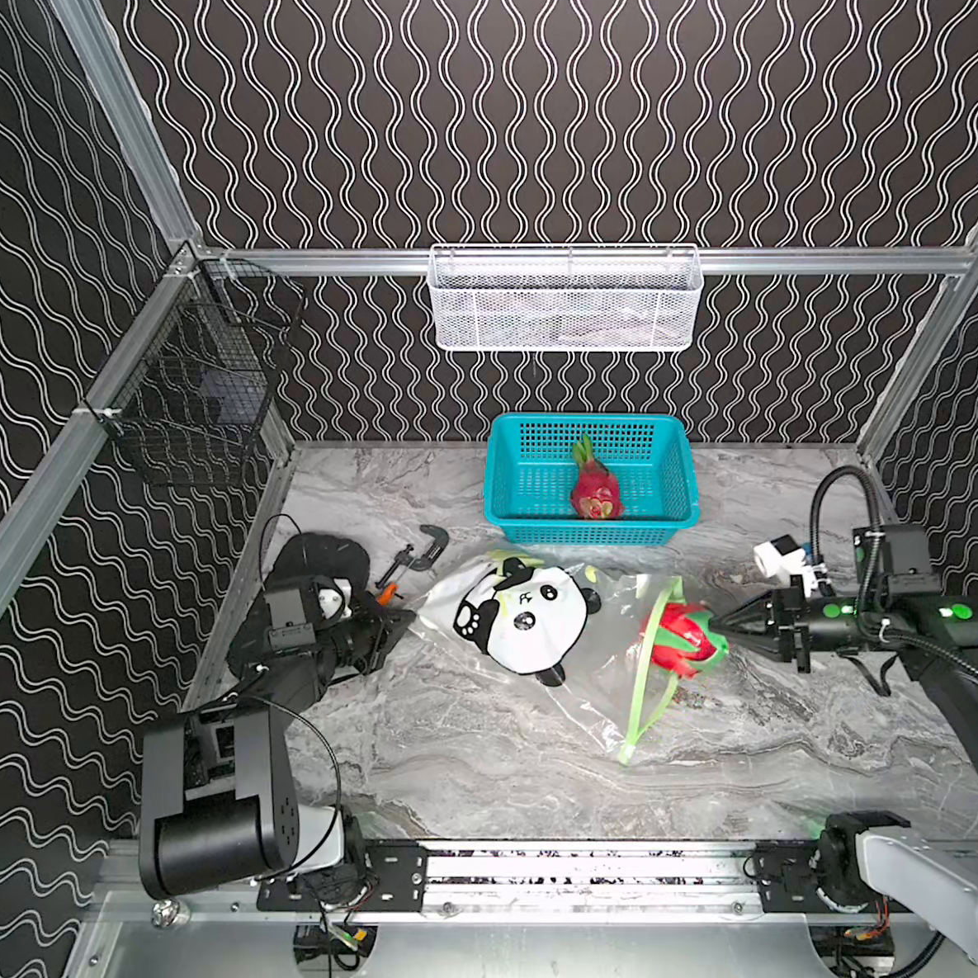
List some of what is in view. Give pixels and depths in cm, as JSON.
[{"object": "black wire mesh basket", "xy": [195, 386], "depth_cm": 96.7}, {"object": "white wire mesh basket", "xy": [607, 296], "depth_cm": 103.6}]
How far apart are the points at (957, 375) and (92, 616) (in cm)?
131.1
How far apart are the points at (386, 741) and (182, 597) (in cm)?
38.8
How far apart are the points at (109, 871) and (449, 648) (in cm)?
49.5
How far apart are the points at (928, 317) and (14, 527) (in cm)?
129.6
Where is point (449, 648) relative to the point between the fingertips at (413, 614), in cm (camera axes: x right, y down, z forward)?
5.4, 4.8, -1.0
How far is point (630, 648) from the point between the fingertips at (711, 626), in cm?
10.6
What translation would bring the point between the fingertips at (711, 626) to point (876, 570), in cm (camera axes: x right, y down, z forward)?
14.2, -7.1, -8.0
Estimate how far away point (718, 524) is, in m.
1.122
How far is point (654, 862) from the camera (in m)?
0.784
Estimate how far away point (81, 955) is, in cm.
71.7
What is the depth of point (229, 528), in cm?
108.8
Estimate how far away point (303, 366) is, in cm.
113.2
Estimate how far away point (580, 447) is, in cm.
115.3
